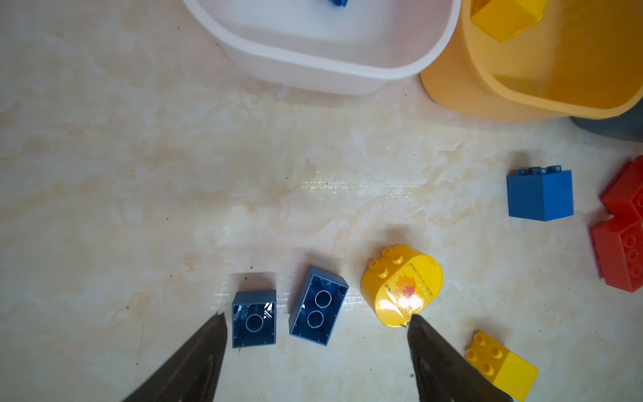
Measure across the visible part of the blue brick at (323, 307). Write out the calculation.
Physical size ≈ 3.5 cm
Opposite edges: (297, 298), (338, 313)
Size in pixels = √((338 − 297)² + (313 − 298)²) = 44 px
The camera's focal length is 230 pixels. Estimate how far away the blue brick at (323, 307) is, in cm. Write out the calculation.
Distance = focal length × physical size ÷ size in pixels = 230 × 3.5 ÷ 44 = 18.3 cm
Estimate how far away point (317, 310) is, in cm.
17.8
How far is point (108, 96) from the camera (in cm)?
16.3
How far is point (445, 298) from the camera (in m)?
0.22
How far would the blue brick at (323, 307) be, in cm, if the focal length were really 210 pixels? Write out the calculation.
Distance = focal length × physical size ÷ size in pixels = 210 × 3.5 ÷ 44 = 16.7 cm
